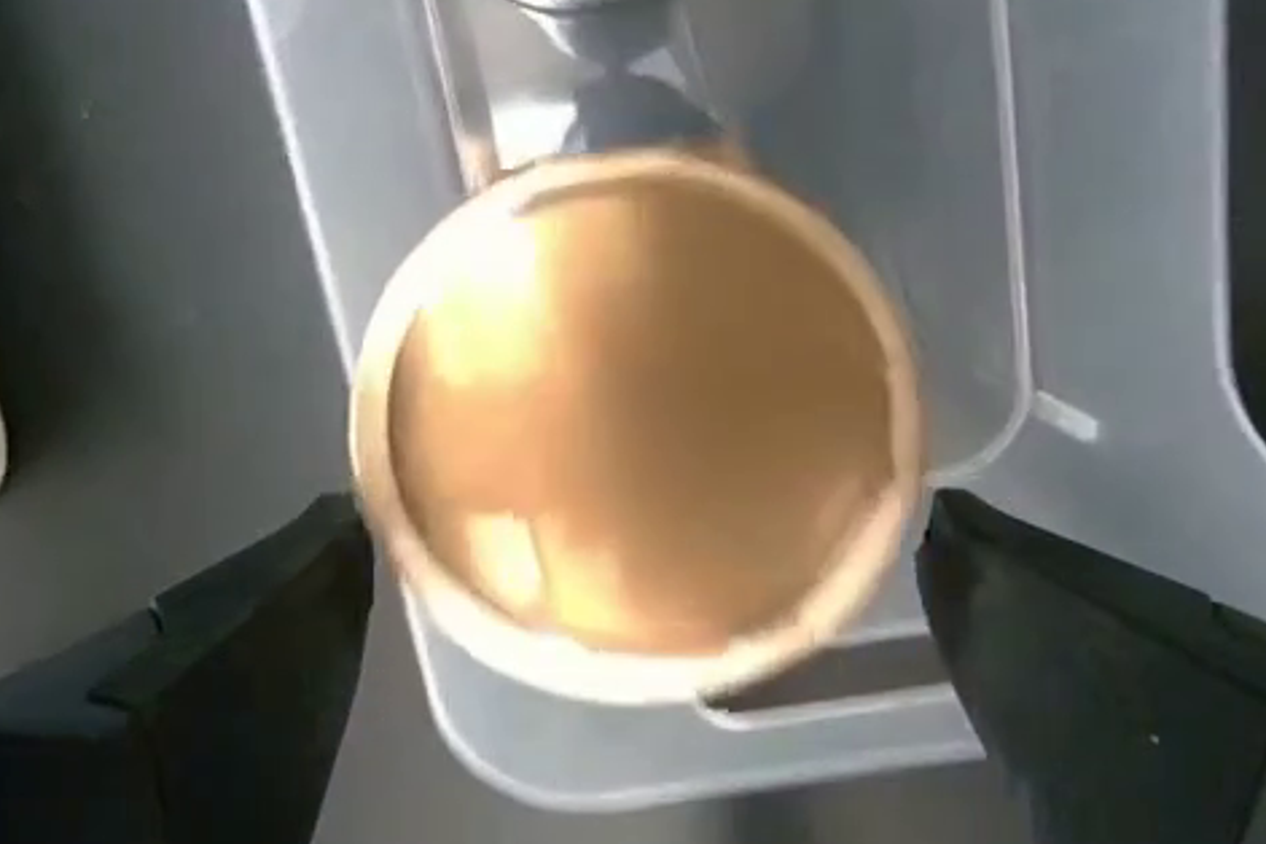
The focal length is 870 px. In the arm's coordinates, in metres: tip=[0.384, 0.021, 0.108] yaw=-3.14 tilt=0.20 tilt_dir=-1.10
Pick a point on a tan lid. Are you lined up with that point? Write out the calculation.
Tan lid: at (635, 420)
Spot straight below the gripper: (644, 538)
Error right in the picture ≈ -0.001 m
Error up in the picture ≈ 0.018 m
Picture right, in the arm's axes = (cos(yaw), sin(yaw)) = (cos(-3.14), sin(-3.14)) = (-1.000, -0.002)
Picture up, in the arm's axes = (-sin(yaw), cos(yaw)) = (0.002, -1.000)
Move = error right × picture right + error up × picture up = -0.001 × (-1.000, -0.002) + 0.018 × (0.002, -1.000) = (0.001, -0.018) m
Goal = tip + move = (0.384, 0.021) + (0.001, -0.018) = (0.385, 0.003) m
Length of the move = √(0.001² + (-0.018)²) = 0.018 m
Lined up (within 0.02 m)? 0.018 < 0.02, so yes
